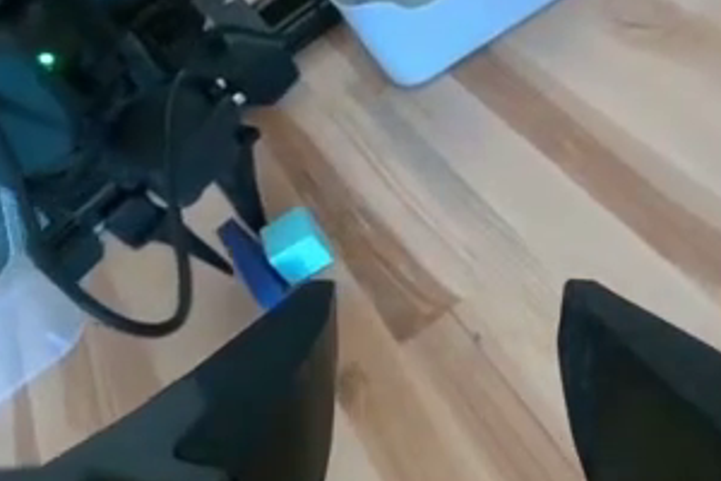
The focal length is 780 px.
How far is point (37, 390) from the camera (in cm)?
51.5
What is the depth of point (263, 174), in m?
0.561
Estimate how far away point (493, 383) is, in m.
0.385
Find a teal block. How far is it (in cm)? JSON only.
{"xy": [301, 258], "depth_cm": 46.4}
